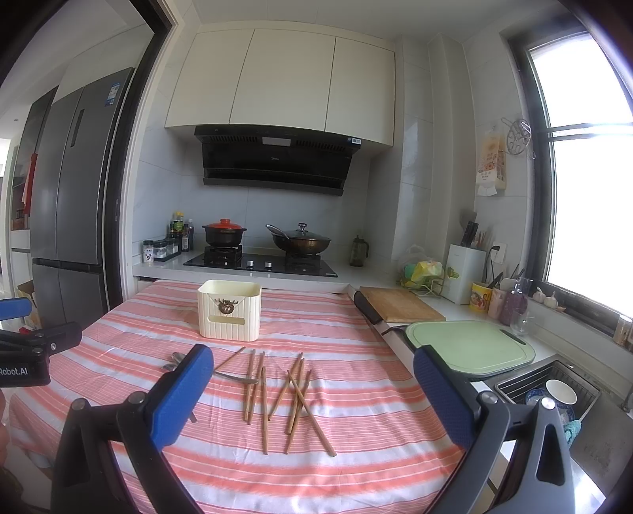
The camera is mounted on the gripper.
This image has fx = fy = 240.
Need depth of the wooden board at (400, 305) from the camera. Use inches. Around 30.5 inches.
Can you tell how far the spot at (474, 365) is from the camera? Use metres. Around 0.419 metres.
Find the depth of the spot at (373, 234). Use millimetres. Around 1422 millimetres.
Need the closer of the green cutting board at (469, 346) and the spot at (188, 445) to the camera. The spot at (188, 445).
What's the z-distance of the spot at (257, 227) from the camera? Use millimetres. Around 1533 millimetres.
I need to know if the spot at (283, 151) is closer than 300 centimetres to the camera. Yes.
